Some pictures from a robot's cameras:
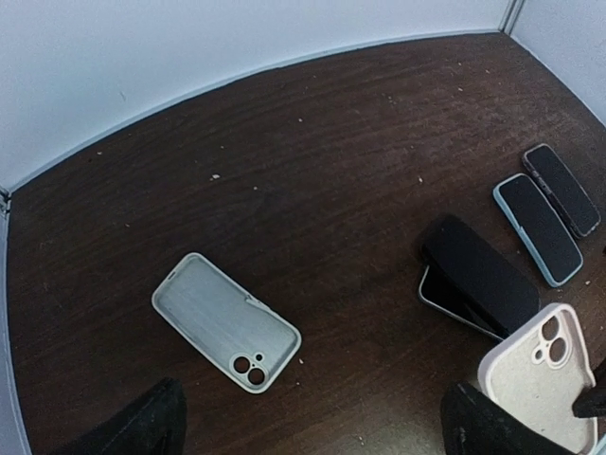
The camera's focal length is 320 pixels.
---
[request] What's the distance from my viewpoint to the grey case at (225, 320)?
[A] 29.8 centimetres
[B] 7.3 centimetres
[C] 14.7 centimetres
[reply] A
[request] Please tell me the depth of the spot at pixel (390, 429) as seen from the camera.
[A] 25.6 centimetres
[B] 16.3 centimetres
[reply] A
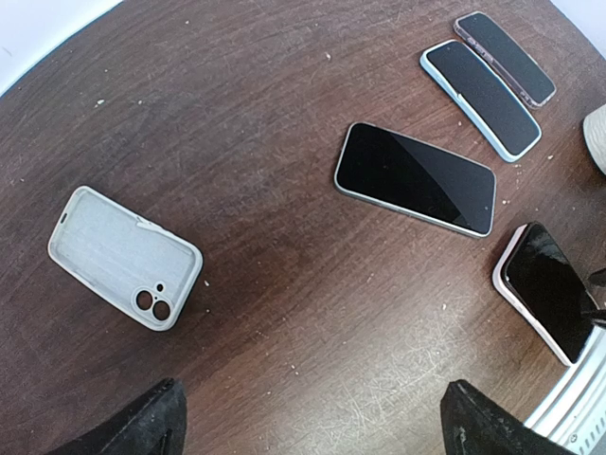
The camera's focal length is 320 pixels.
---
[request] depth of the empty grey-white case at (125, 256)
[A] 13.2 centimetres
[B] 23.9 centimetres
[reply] B
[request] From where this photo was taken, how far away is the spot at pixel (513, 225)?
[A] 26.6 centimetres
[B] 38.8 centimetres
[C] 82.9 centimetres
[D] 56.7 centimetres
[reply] A
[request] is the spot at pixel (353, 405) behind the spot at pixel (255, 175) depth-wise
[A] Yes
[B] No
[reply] B
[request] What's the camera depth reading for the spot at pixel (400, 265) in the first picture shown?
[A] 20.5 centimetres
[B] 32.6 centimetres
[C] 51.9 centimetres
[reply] B
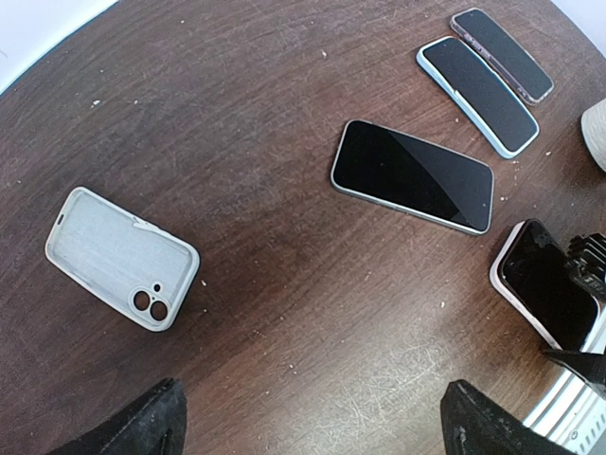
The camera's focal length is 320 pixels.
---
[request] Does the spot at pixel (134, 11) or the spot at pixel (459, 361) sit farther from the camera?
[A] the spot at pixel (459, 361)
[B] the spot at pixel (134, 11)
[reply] B
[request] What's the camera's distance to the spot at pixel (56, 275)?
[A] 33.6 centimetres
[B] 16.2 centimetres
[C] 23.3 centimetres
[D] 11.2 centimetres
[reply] C
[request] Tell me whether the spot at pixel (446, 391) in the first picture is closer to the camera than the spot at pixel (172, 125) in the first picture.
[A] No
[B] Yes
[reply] B
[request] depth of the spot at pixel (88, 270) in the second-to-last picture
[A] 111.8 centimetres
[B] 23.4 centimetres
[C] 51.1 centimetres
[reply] B
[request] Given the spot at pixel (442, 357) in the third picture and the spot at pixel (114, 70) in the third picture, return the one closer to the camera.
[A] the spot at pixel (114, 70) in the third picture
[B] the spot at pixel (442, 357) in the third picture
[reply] B
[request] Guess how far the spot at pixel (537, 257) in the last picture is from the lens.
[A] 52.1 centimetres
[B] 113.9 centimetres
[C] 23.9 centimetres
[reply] C
